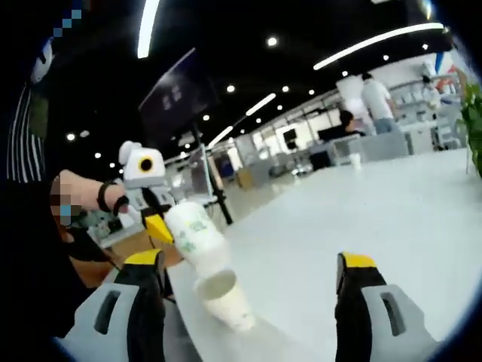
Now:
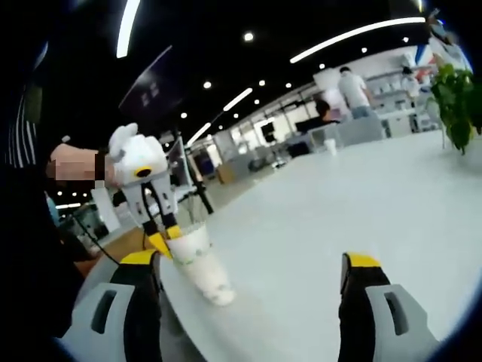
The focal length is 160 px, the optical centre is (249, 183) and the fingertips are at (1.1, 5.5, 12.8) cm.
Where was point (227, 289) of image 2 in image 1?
[247, 316]
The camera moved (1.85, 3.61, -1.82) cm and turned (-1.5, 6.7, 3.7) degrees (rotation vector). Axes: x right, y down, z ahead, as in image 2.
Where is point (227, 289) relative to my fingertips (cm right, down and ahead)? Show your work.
In image 1: (247, 316)
Lens distortion: too large to triangulate
Depth by eye ≈ 21.7 cm
Right of the camera ≈ -3.6 cm
Down from the camera ≈ 17.1 cm
From the fingertips = (right, down, depth) - fingertips = (-3.6, 17.1, 21.7) - (1.1, 5.5, 12.8) = (-4.7, 11.6, 8.9) cm
Would closing now pinch that exact spot? no
